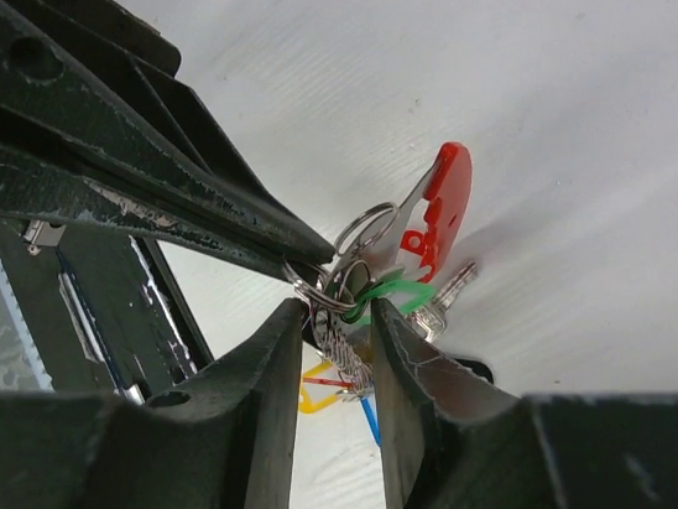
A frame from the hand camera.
### Camera-to-point at (168, 342) range (metres)? Number only.
0.317

### So how far away from us is the point at (55, 83) in this picture (metres)? Number only.
0.097

### Okay, the point at (223, 110) versus the point at (621, 333): which one's closer to the camera?
point at (621, 333)

### Looking at this photo, what's the depth of the point at (467, 10) (metres)? Number only.
0.261

### For this image, determine the depth of the point at (330, 282). (Unit: metres) Number only.
0.137

### Tell me how far into the scene the point at (563, 138) sits, measured from the camera. (Unit: metres) Number only.
0.242

### Tell me how far it is between the point at (330, 282) and the point at (563, 138). (Unit: metres) Number only.
0.170

